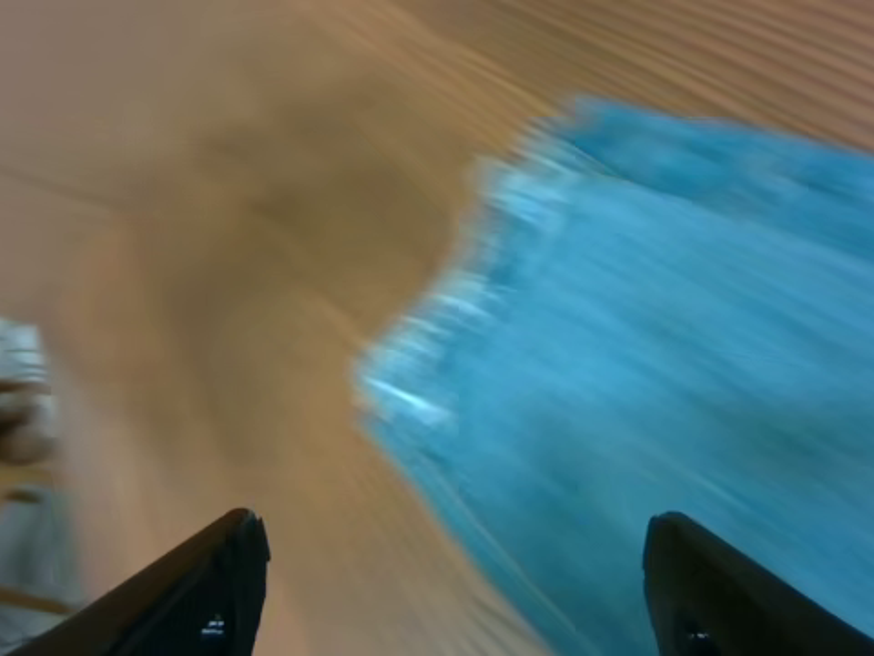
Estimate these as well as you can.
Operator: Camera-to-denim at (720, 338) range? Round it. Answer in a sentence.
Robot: The denim at (720, 338) lies at roughly 0.24m from the camera.
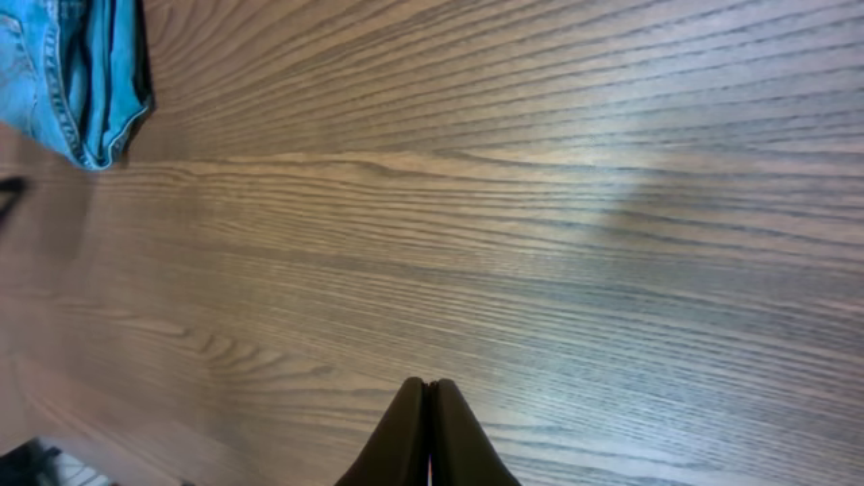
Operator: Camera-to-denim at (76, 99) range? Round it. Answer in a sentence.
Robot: The denim at (76, 99) lies at roughly 0.37m from the camera.
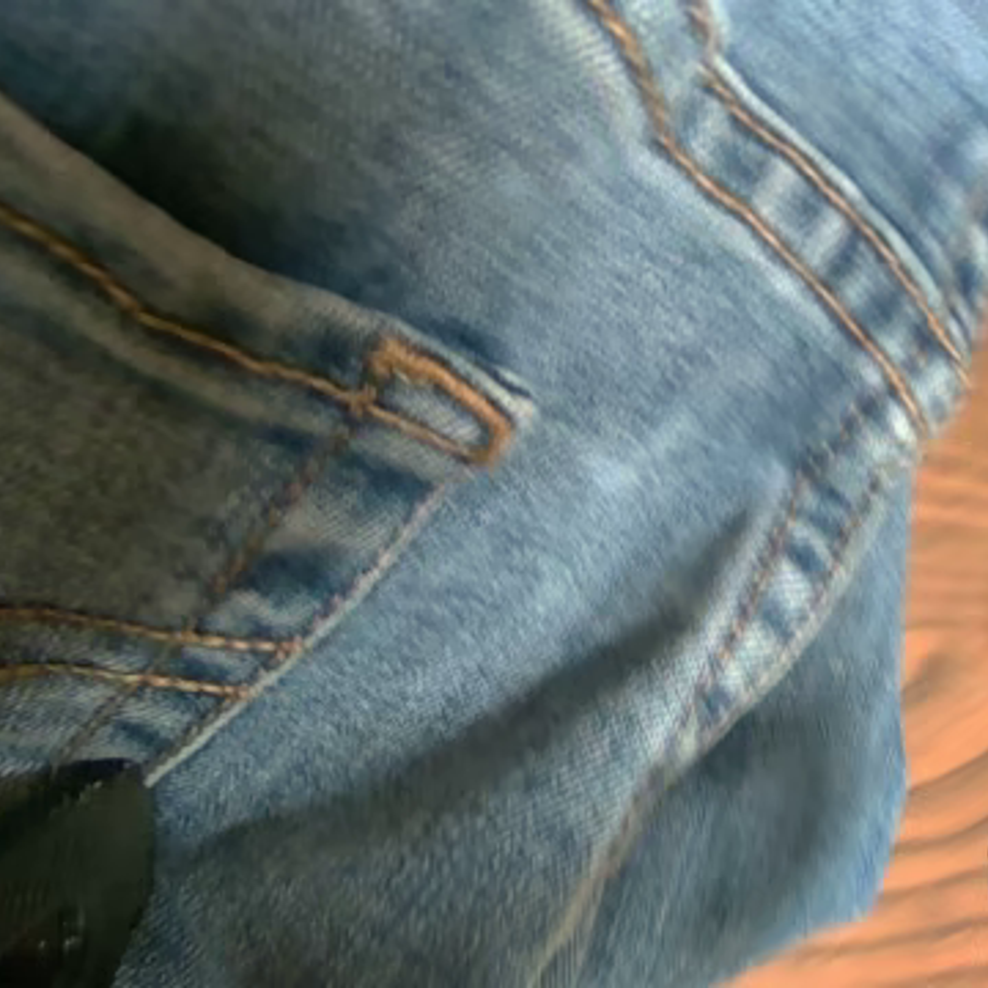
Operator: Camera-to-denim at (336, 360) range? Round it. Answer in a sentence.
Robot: The denim at (336, 360) lies at roughly 0.11m from the camera.
